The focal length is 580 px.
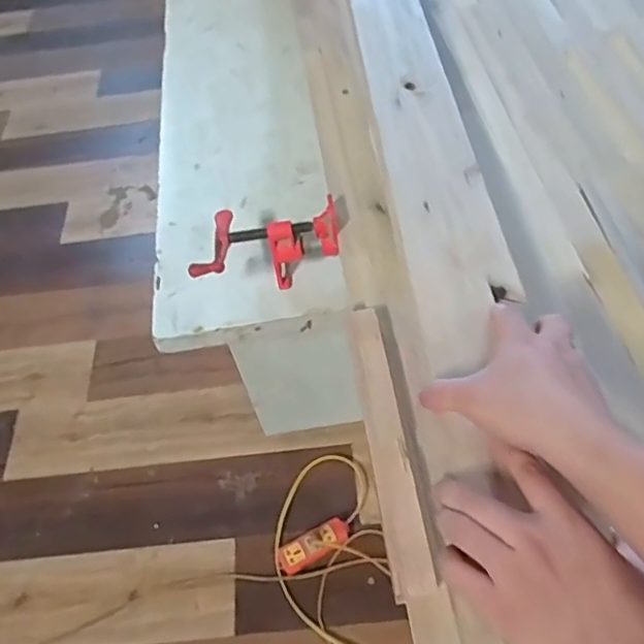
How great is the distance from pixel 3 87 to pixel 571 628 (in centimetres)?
270.6

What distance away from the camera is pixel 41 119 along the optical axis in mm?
2197

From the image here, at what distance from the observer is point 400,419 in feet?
1.743

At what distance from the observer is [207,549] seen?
1287 millimetres

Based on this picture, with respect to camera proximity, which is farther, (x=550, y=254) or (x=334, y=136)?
(x=334, y=136)

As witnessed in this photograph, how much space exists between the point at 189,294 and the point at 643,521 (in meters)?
0.602

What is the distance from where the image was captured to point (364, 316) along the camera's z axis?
1.942ft

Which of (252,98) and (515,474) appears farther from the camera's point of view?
(252,98)

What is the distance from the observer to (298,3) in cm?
100.2

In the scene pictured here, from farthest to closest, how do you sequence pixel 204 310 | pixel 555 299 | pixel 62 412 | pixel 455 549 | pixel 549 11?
pixel 62 412
pixel 549 11
pixel 204 310
pixel 555 299
pixel 455 549

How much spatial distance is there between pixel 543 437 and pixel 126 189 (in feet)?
5.868

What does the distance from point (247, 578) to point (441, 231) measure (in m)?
1.006

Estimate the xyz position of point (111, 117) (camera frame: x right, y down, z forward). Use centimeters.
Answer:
(-72.5, -70.8, 199.7)

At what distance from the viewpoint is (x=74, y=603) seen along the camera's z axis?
1242 millimetres

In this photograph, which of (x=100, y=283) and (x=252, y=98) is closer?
(x=252, y=98)

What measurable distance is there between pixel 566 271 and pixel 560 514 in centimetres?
36.9

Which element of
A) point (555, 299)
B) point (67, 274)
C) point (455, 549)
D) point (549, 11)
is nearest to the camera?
point (455, 549)

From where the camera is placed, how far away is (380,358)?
0.561 metres

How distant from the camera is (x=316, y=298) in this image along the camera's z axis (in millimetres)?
743

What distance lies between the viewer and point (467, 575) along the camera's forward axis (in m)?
0.340

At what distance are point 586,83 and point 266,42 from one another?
21.79 inches

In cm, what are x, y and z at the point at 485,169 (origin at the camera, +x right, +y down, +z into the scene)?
(20.6, -19.2, 73.0)

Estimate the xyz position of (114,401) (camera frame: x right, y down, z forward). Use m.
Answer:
(-0.548, 0.211, 1.524)
